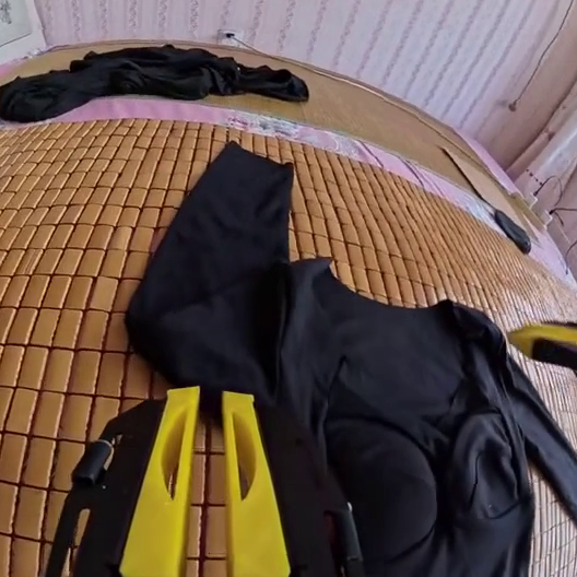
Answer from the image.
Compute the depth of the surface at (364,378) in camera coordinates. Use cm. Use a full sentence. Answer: In this image, the depth of the surface at (364,378) is roughly 30.0 cm.
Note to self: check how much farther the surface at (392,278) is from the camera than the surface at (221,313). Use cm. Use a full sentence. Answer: From the viewpoint, the surface at (392,278) is farther than the surface at (221,313) by approximately 14.8 cm.
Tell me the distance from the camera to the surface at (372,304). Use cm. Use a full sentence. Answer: Seen from the camera, the surface at (372,304) lies at a depth of 37.5 cm.
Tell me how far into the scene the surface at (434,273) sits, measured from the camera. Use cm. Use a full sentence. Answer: The estimated depth of the surface at (434,273) from the camera is 48.2 cm.
